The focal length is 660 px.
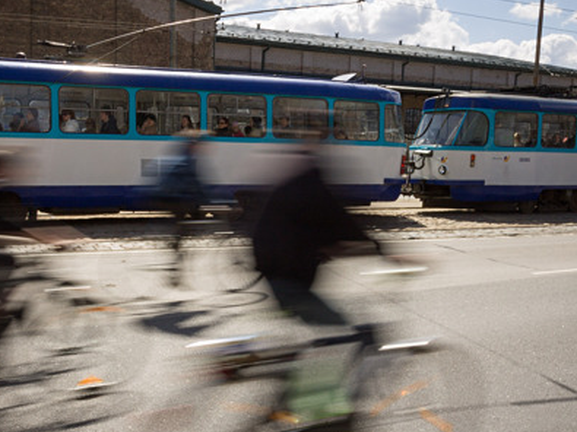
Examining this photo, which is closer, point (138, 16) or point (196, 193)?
point (196, 193)

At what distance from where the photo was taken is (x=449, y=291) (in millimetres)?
8690

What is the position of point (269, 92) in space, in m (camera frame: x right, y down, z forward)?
(-0.49, -2.96, 16.07)

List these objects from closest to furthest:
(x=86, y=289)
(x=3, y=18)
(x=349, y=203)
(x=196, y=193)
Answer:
1. (x=349, y=203)
2. (x=86, y=289)
3. (x=196, y=193)
4. (x=3, y=18)

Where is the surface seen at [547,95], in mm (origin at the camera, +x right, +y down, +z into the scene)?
(8290, -3876, 22973)

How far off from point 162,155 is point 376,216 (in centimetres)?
603

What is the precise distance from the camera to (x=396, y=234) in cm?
1478

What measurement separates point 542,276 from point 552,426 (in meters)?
5.83

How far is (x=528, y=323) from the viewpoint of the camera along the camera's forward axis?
285 inches

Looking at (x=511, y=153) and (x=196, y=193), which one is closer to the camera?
(x=196, y=193)

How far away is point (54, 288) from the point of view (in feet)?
17.0

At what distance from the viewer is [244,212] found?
466 cm

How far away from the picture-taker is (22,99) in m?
13.4

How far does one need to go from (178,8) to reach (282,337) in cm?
3420

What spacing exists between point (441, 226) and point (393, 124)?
3.20 m

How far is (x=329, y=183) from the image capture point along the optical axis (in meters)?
4.49

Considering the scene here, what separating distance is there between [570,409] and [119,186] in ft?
37.5

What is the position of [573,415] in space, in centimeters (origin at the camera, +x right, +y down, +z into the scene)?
(194, 138, 476)

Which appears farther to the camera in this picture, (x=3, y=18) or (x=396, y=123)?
(x=3, y=18)

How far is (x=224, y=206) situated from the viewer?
592 centimetres

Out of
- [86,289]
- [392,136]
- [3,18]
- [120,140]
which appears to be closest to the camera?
[86,289]

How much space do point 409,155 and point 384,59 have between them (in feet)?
119

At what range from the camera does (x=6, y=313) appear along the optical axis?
4.89 metres
